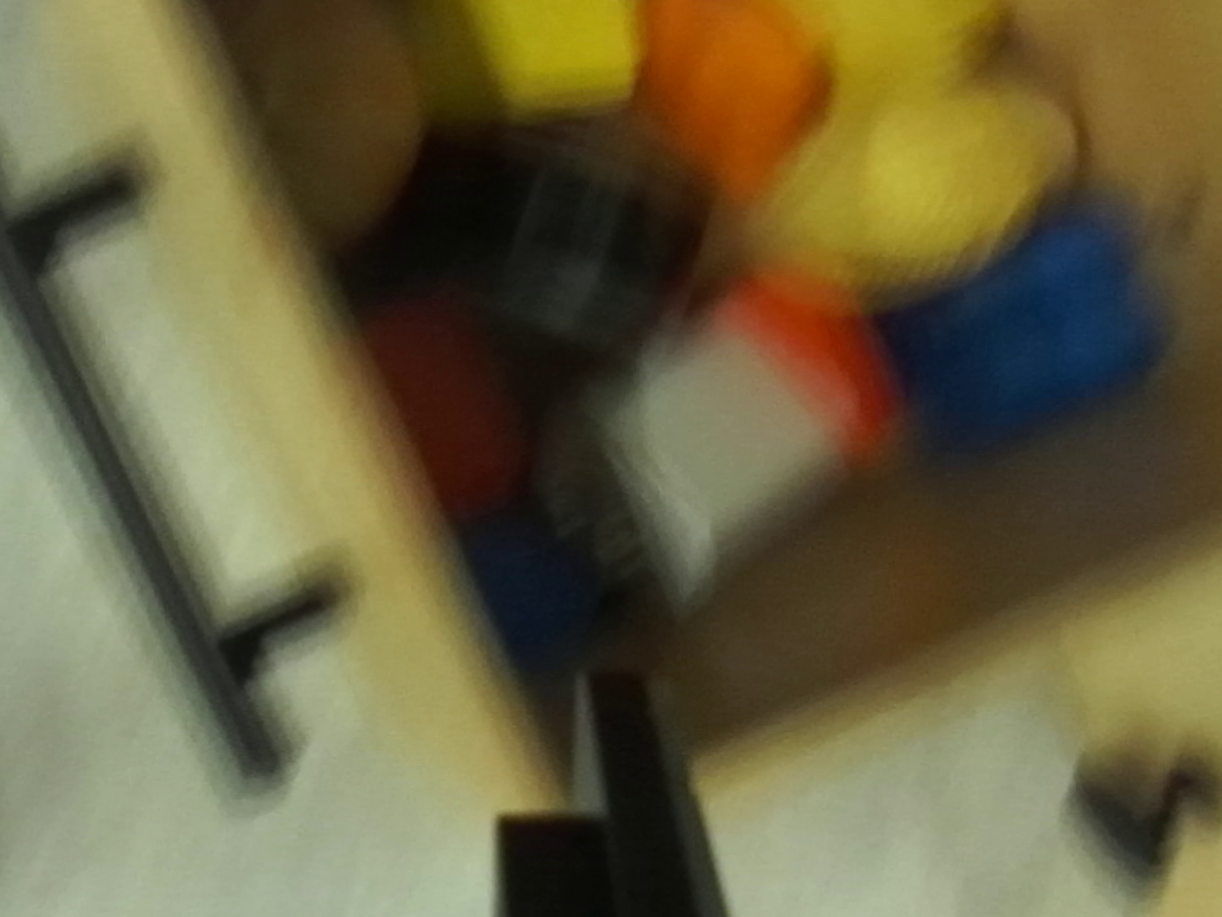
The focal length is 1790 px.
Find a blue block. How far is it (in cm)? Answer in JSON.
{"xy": [1021, 346], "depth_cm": 36.1}
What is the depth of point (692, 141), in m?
0.35
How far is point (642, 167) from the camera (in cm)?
32.8
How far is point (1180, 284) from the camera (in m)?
0.35
